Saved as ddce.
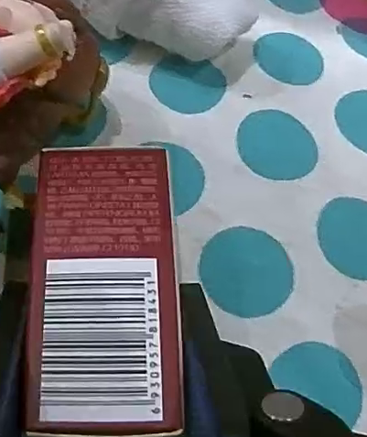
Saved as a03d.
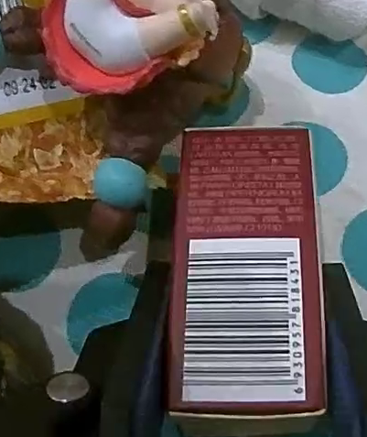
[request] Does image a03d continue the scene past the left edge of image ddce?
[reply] yes
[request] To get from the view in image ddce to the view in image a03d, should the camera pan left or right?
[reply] left
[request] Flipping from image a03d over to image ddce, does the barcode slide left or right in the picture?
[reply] left
